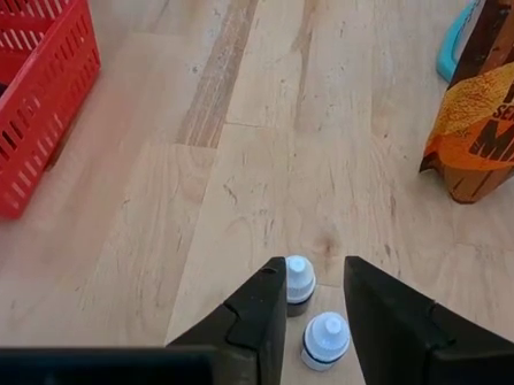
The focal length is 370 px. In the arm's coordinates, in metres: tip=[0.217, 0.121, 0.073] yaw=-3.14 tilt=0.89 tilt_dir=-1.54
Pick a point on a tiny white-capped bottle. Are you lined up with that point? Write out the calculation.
Tiny white-capped bottle: pixel (327, 339)
Spot straight below the gripper: (310, 311)
Offset right in the picture: about 0.006 m
Offset up in the picture: about -0.012 m
Picture right, in the arm's axes = (cos(yaw), sin(yaw)) = (cos(-3.14), sin(-3.14)) = (-1.000, -0.002)
Picture up, in the arm's axes = (-sin(yaw), cos(yaw)) = (0.002, -1.000)
Move = offset right * picture right + offset up * picture up = 0.006 * (-1.000, -0.002) + (-0.012) * (0.002, -1.000) = (-0.006, 0.012) m
New position = tip + move = (0.217, 0.121) + (-0.006, 0.012) = (0.211, 0.133) m
Distance to move = sqrt((-0.006)^2 + 0.012^2) = 0.013 m
Lined up (within 0.02 m)? 0.013 < 0.02, so yes
